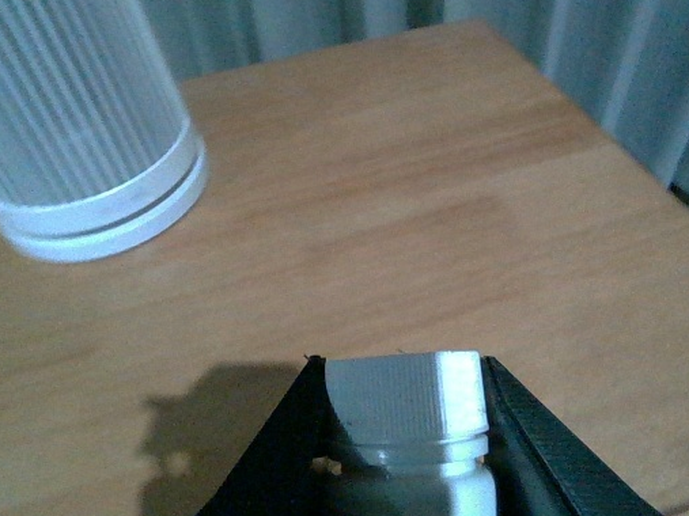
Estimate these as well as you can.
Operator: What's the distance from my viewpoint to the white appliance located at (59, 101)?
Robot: ~0.240 m.
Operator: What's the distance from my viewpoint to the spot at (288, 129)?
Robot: ~0.356 m.
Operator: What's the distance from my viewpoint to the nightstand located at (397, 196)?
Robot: ~0.305 m.
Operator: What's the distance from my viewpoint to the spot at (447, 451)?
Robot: ~0.079 m.
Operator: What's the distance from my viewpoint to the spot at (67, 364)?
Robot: ~0.248 m.
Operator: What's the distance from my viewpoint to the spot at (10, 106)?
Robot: ~0.234 m.
